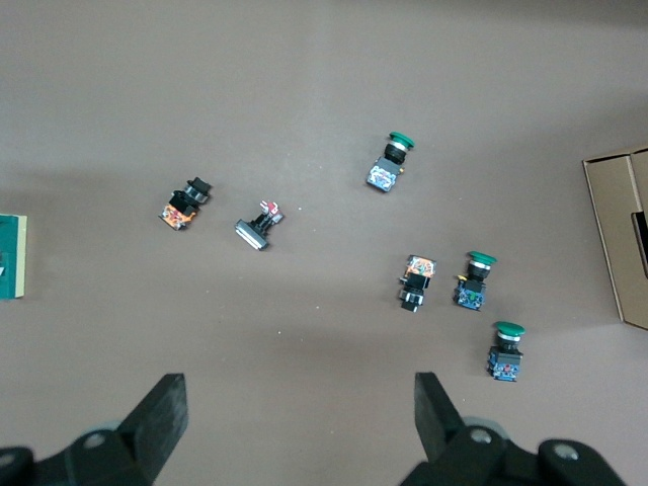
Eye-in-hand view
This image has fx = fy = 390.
The camera sees the surface at 560,304 at a depth of 56.3 cm.
From the lens, the surface at 481,387 is about 57.2 cm away.
In camera coordinates, the surface at 89,135 has a depth of 56.2 cm.
The range from the camera to the surface at 228,66 is 55.2 cm.
From the viewpoint of this photo, the surface at 74,111 is 56.0 cm away.
The distance separating the surface at 481,387 and the surface at 74,111 is roughly 71.5 cm.
